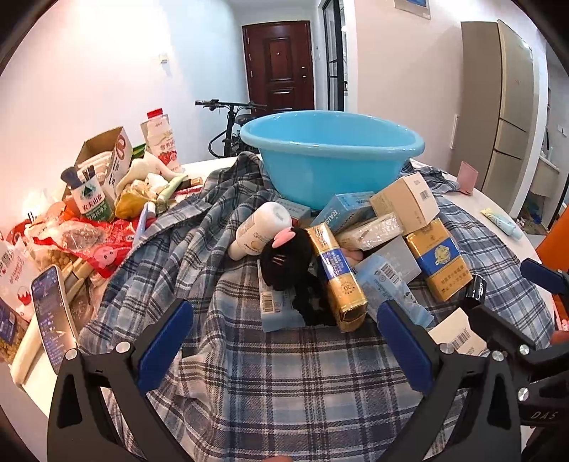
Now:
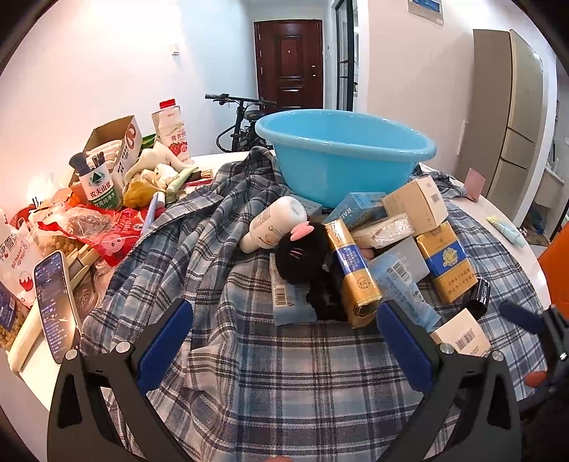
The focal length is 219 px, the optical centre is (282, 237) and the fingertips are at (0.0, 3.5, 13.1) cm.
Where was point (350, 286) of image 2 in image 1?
[334, 291]
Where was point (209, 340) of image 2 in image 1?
[198, 349]
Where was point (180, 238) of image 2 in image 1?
[170, 248]
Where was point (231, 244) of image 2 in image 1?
[219, 252]
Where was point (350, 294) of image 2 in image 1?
[335, 299]
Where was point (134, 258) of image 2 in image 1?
[127, 269]
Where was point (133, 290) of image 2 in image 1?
[126, 301]
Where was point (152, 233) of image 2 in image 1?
[142, 244]
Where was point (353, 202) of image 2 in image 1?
[338, 204]
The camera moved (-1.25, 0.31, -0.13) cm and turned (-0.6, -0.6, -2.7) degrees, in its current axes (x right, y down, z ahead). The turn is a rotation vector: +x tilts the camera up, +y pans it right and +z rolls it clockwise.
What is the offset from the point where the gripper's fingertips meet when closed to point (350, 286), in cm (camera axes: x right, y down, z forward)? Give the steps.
Match in image 1: (334, 291)
Lens distortion: too large to triangulate
Depth by eye ~ 14.8 cm
Right of the camera ~ 4.8 cm
Down from the camera ~ 3.5 cm
Offset = (right, down, depth) - fingertips = (4.8, 3.5, 14.8) - (0.0, 3.5, 13.1) = (4.8, 0.0, 1.7) cm
If I closed now, would that point be between the fingertips? no
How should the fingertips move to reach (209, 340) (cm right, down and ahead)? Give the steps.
Match in image 1: (198, 349)
Lens distortion: too large to triangulate
Depth by eye ~ 16.6 cm
Right of the camera ~ -6.4 cm
Down from the camera ~ 8.9 cm
Offset = (right, down, depth) - fingertips = (-6.4, 8.9, 16.6) - (0.0, 3.5, 13.1) = (-6.4, 5.4, 3.5) cm
If I closed now, would that point be between the fingertips? no
